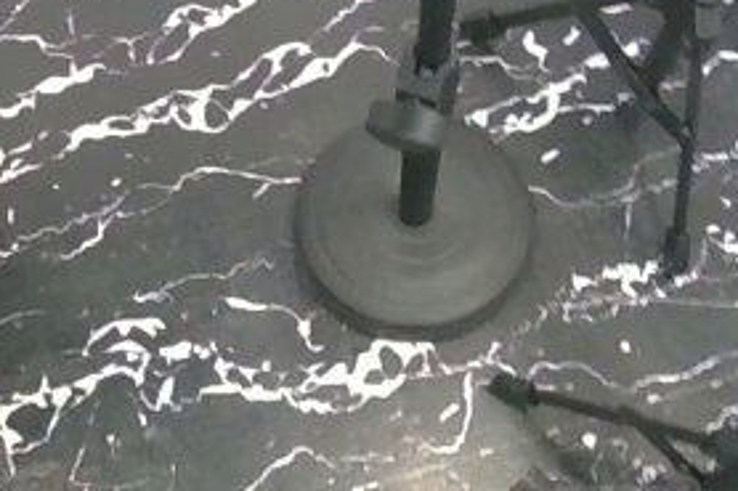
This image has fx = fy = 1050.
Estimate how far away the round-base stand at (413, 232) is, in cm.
50.7
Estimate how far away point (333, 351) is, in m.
0.489
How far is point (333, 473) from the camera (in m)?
0.473
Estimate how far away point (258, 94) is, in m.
0.528
